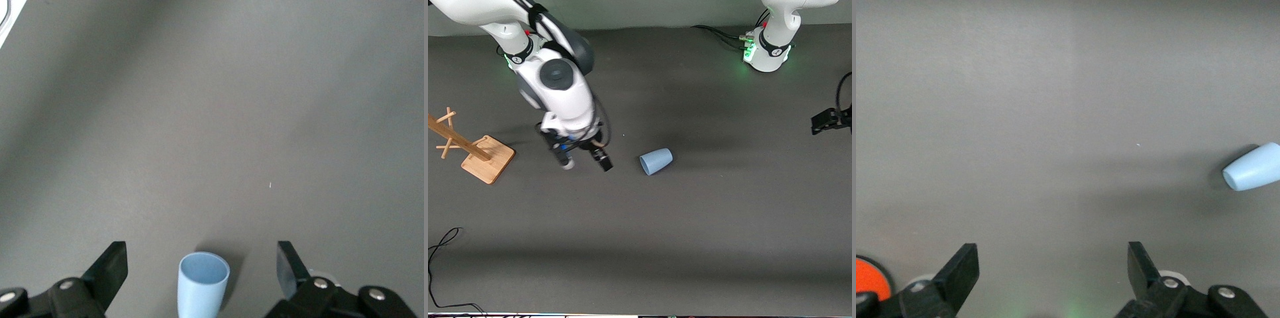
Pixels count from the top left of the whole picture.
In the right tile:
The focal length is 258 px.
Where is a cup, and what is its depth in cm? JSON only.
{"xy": [1253, 168], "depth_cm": 50.8}
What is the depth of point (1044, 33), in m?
0.498
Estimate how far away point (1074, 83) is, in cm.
52.2
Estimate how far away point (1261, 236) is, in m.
0.619
